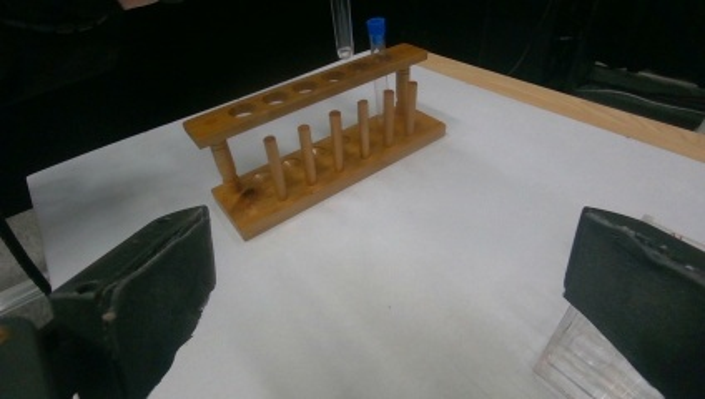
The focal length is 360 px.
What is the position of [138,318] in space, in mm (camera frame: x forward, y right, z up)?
(60, -36, -20)

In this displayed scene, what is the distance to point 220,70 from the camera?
892mm

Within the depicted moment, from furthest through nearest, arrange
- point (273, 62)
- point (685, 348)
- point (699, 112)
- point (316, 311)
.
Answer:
point (699, 112), point (273, 62), point (316, 311), point (685, 348)

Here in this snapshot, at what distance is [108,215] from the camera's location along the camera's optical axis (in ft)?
1.10

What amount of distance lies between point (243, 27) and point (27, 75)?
2.385 ft

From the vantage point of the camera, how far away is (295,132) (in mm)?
425

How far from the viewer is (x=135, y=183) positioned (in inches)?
14.64

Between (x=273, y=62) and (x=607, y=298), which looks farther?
(x=273, y=62)

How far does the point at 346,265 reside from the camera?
0.893 feet

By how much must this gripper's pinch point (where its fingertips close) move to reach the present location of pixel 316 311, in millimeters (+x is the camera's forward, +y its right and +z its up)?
(132, -33, -70)

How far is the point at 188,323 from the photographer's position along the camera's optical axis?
0.07 m

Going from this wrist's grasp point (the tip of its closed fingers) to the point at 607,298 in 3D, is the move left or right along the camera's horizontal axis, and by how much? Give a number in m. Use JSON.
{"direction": "right", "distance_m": 0.045}

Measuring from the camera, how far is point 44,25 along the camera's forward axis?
0.25 metres

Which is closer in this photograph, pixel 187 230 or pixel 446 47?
pixel 187 230

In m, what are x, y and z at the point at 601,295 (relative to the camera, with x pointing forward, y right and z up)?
(0.077, 0.053, -0.021)

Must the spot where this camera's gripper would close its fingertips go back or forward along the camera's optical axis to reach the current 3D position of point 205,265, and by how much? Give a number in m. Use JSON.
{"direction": "back", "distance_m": 0.032}

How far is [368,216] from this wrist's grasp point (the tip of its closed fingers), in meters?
0.20

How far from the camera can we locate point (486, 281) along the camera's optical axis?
25.3 centimetres

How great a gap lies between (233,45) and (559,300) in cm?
90.7

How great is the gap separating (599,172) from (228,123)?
331mm

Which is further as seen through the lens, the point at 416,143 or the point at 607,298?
the point at 416,143

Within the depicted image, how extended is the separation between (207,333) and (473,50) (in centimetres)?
155.8

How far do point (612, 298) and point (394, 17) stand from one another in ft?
5.19

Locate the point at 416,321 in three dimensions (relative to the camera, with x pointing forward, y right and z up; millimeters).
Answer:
(233, 42, -79)

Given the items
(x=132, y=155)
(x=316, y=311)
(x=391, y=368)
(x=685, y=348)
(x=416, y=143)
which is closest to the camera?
(x=685, y=348)

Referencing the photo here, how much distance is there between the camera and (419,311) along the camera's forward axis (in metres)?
0.24

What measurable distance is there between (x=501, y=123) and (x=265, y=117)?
26.8 cm
